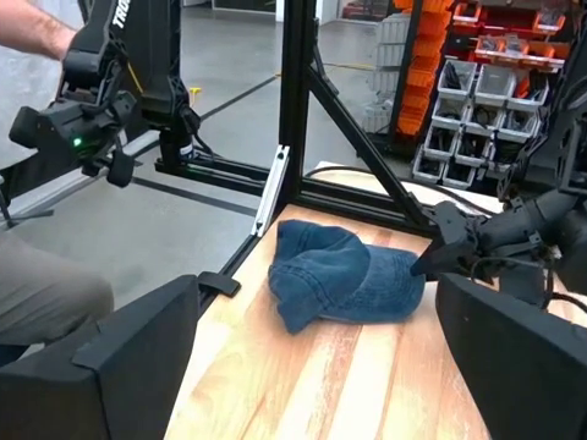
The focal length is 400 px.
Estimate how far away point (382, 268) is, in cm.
49.0
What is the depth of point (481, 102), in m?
1.939
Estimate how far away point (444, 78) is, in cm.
201.2
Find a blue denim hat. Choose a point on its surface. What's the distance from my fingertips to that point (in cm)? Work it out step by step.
Where the fingertips would meet: at (315, 290), depth ~ 10.9 cm
Blue denim hat: at (341, 280), depth ~ 45.8 cm
Forward = object depth - fingertip depth = 45.8 - 10.9 = 34.9 cm
Right of the fingertips ~ 6.5 cm
Down from the fingertips ~ 4.8 cm
Total distance = sqrt(forward**2 + right**2 + down**2) = sqrt(34.9**2 + 6.5**2 + 4.8**2) = 35.8 cm
